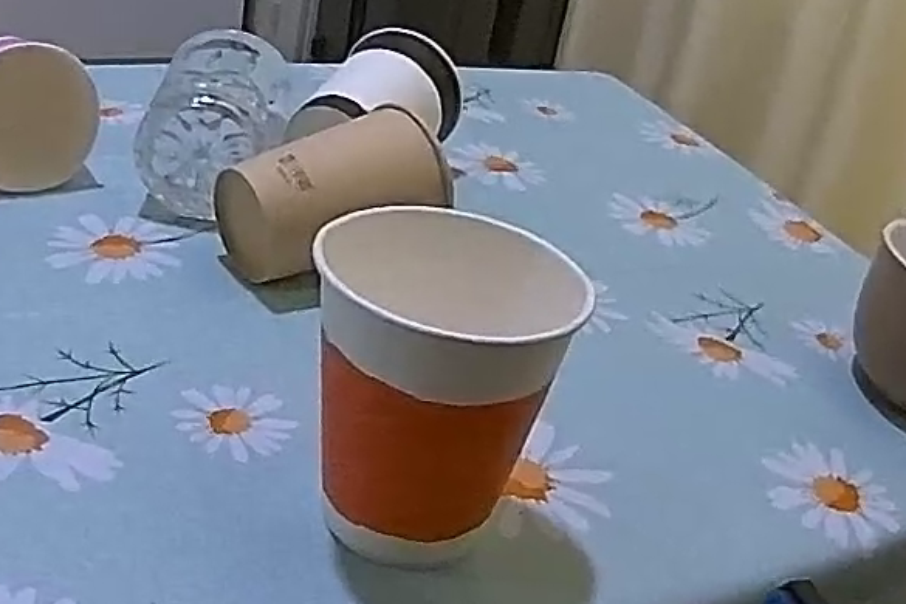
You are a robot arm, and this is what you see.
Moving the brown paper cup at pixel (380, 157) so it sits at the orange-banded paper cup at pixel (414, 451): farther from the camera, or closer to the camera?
closer
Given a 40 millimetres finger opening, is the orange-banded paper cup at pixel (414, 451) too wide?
yes
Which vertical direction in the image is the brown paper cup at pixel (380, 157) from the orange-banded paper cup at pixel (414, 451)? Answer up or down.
up
